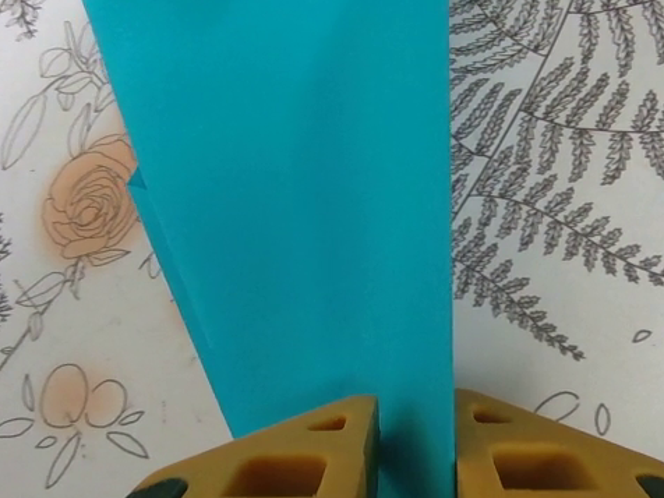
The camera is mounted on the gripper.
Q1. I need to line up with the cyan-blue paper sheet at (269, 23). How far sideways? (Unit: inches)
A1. 1.2 in to the left.

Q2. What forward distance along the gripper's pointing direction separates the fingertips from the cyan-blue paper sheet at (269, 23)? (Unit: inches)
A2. Approximately 2.4 in.

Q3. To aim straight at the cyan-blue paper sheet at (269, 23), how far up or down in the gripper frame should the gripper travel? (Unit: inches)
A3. 2.3 in up.

